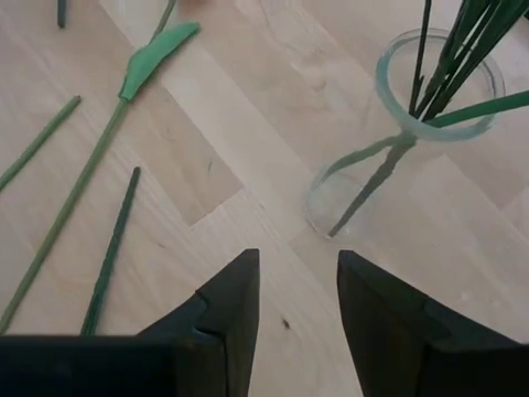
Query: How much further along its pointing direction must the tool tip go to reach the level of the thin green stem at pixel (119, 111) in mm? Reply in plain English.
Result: For the fingertips to be even with the thin green stem at pixel (119, 111), the arm must advance 180 mm.
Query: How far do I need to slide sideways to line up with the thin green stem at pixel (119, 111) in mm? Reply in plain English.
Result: Compared with the fingertips, the thin green stem at pixel (119, 111) sits off to the side by 122 mm to the left.
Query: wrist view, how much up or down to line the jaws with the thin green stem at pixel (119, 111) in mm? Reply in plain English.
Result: Seen from the wrist camera, the thin green stem at pixel (119, 111) sits off the gripper axis vertically, at 24 mm up.
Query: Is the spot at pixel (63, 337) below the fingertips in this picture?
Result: Yes.
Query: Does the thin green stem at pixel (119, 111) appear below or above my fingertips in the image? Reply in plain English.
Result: In the image, the thin green stem at pixel (119, 111) is above the fingertips.
